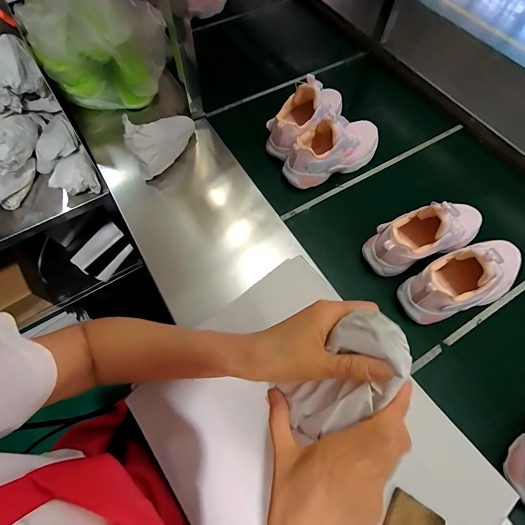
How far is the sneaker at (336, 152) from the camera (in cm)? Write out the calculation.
Edge pixels: (282, 168), (378, 131)
Actual size across the line of sight: about 19.6 cm
Size in pixels = sqrt((378 - 282)^2 + (168 - 131)^2) = 103 px
Focal length: about 320 px
Distance from the camera = focal length * actual size / size in pixels = 320 * 19.6 / 103 = 60.9 cm
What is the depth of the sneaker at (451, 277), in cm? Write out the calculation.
Edge pixels: (397, 300), (521, 256)
Actual size across the line of sight: about 20.0 cm
Size in pixels = sqrt((521 - 397)^2 + (300 - 256)^2) = 132 px
Distance from the camera = focal length * actual size / size in pixels = 320 * 20.0 / 132 = 48.5 cm
